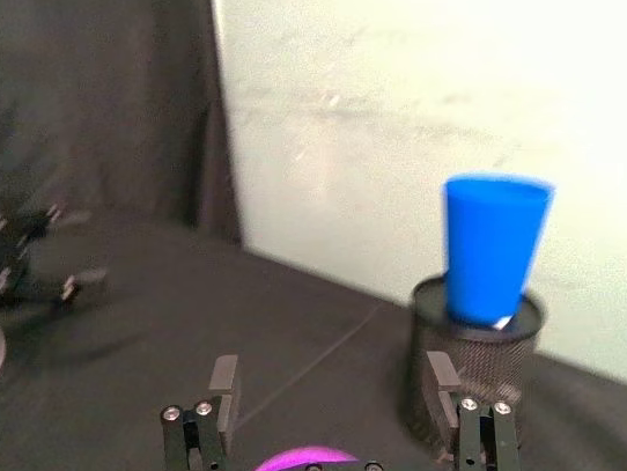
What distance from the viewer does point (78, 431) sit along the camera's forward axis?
324 millimetres

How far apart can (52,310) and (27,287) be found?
18.1 cm

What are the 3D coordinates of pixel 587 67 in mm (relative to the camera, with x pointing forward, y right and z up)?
(553, 333, 204)

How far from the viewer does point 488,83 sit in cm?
63.2

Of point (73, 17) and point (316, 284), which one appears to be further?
point (73, 17)

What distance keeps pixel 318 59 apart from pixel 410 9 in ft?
0.64

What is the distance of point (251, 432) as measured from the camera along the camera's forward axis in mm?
326

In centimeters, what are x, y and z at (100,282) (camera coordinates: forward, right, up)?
(34.8, -16.5, -3.7)

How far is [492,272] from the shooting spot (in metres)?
0.27

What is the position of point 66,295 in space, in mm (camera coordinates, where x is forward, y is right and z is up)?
(327, -180, -44)

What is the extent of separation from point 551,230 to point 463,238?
1.426 ft

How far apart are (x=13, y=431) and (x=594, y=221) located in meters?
0.66

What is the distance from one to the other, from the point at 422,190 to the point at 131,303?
47.9cm

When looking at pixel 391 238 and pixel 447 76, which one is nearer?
pixel 447 76

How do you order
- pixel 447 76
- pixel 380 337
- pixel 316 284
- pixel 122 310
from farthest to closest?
pixel 447 76, pixel 316 284, pixel 122 310, pixel 380 337

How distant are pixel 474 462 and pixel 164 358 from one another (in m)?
0.34

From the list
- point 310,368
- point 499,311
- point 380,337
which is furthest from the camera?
point 380,337

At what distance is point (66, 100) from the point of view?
2.431 feet

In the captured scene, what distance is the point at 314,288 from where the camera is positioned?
531mm

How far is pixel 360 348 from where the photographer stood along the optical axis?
0.42 m

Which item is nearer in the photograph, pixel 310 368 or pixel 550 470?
pixel 550 470

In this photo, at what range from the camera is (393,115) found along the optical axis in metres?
0.74

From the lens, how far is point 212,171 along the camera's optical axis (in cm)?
99.1
